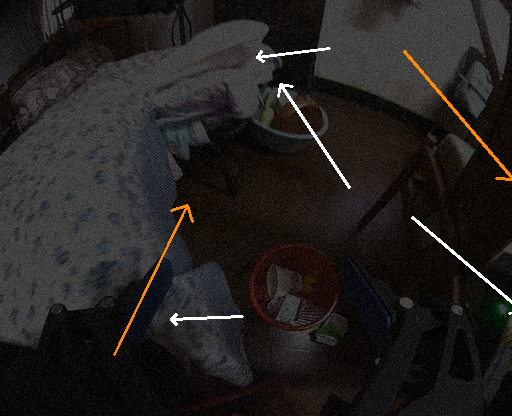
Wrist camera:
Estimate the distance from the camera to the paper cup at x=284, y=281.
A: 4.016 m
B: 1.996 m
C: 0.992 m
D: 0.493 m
D: 0.493 m
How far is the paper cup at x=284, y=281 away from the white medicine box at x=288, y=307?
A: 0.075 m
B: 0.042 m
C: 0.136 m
A: 0.075 m
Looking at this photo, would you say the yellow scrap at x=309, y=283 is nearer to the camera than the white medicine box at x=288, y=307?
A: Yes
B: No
B: No
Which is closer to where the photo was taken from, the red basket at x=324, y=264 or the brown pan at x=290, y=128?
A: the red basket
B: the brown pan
A: the red basket
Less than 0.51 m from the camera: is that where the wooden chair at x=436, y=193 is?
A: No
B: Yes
B: Yes
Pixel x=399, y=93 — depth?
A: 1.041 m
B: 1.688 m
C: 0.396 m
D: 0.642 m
A: 1.041 m
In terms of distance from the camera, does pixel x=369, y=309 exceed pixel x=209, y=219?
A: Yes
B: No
B: No
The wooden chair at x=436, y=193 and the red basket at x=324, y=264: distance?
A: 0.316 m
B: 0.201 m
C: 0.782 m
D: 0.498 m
A: 0.316 m
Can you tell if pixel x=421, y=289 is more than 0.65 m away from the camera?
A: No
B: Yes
A: No
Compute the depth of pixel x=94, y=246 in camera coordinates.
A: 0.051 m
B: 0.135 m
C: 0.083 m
B: 0.135 m
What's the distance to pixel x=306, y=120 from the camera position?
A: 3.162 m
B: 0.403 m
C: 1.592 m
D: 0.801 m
D: 0.801 m
